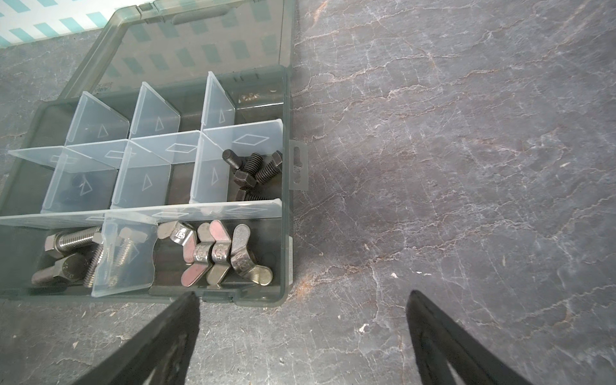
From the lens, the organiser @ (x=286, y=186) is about 17.0 centimeters away.
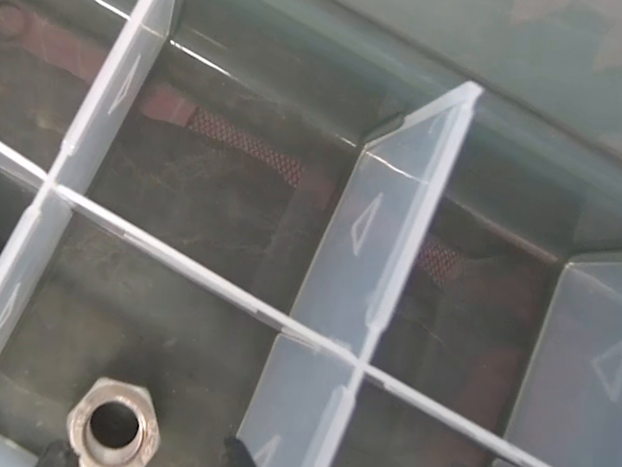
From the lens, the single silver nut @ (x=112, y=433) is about 14.9 centimeters away.
